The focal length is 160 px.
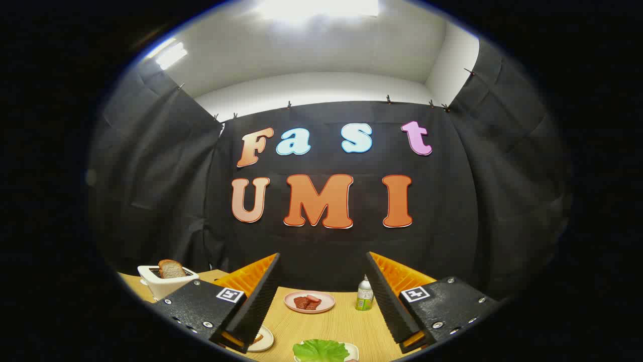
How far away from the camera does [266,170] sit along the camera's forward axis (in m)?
1.077

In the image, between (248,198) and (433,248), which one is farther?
(248,198)

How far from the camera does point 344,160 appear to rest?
39.54 inches

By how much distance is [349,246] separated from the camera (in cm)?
80.9

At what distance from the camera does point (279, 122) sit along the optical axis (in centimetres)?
126.4

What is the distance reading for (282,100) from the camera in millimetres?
1779

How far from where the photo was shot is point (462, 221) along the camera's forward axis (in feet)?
2.428

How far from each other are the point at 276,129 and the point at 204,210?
3.179 ft

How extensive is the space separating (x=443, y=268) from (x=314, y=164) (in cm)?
110.0

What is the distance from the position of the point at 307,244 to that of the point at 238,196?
2.033ft

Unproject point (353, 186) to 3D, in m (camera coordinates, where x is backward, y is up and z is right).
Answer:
(-0.927, 0.004, 0.155)

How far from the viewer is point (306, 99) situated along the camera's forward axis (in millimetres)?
1749

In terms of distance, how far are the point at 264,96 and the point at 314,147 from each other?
1597 millimetres

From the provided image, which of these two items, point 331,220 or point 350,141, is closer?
point 331,220

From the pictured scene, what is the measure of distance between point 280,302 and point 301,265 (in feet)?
1.020

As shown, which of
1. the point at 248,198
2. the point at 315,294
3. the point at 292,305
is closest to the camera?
the point at 292,305

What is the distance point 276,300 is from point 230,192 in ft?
3.021

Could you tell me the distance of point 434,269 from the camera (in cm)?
67.9

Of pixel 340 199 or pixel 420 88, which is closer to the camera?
pixel 340 199

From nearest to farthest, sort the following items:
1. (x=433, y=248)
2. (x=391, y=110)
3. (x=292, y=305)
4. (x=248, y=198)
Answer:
(x=292, y=305) < (x=433, y=248) < (x=248, y=198) < (x=391, y=110)

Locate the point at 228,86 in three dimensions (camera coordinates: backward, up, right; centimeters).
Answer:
(-219.3, 225.7, -190.0)

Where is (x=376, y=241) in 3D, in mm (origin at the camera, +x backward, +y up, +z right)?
(-801, -324, 264)

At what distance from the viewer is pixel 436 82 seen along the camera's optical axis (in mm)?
1625
